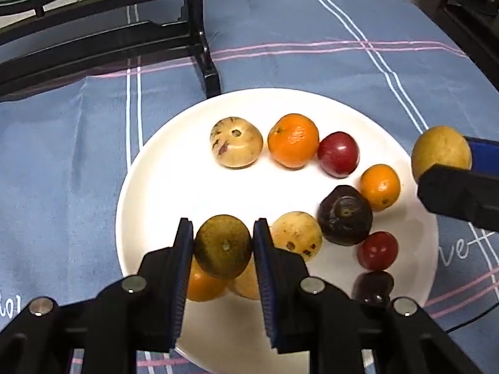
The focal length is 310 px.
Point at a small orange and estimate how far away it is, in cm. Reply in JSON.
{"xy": [292, 140], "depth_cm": 24.6}
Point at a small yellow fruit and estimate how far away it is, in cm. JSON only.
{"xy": [440, 145], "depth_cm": 9.2}
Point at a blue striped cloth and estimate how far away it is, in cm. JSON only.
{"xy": [10, 228], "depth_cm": 23.2}
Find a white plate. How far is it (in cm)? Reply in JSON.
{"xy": [175, 179], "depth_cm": 25.4}
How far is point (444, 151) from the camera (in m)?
0.09
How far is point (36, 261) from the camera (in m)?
0.22
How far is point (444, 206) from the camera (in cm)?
8.4
